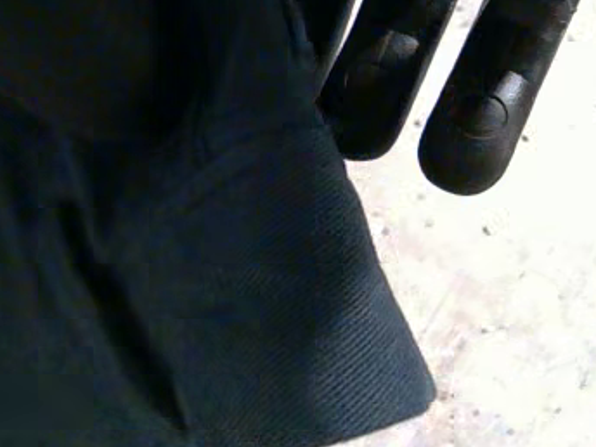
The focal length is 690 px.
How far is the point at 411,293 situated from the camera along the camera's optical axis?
2.055 ft

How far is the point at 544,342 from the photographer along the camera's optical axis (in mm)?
629

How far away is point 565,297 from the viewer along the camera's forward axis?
2.135 feet

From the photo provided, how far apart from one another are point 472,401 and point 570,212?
222 mm

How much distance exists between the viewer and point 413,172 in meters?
0.678

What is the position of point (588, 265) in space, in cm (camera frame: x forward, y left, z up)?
(66.7, -27.4, -3.9)

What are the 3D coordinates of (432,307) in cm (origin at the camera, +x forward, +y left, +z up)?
(62.5, -11.9, -7.4)

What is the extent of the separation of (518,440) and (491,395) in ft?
0.133

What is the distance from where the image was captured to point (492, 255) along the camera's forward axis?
25.78 inches

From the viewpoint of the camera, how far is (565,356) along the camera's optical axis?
2.056 feet

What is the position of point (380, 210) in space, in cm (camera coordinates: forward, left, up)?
(65.4, -7.7, 1.3)

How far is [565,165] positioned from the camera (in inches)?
27.99

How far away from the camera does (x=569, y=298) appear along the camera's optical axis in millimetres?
650

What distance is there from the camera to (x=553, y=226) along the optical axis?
26.74 inches

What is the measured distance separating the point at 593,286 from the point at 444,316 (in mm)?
152
